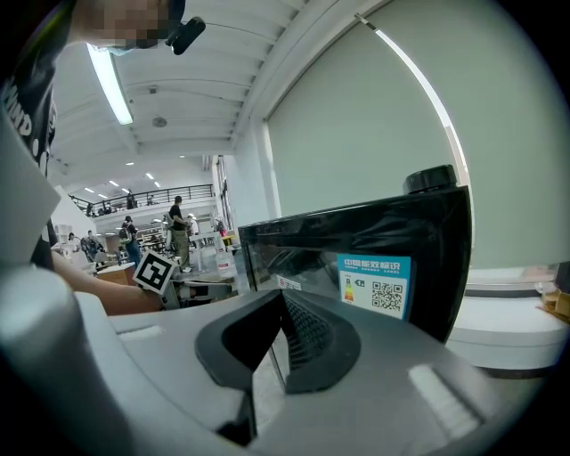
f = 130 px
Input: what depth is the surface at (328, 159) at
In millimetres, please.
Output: About 1206 millimetres.
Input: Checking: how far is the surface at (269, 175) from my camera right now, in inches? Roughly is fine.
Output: About 75 inches.
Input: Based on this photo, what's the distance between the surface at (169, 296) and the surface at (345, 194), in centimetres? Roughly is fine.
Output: About 128 centimetres.
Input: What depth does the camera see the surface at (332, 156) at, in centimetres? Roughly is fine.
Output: About 116 centimetres.
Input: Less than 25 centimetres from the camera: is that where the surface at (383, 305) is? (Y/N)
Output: Y.
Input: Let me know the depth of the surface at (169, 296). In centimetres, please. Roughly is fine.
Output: About 20 centimetres.
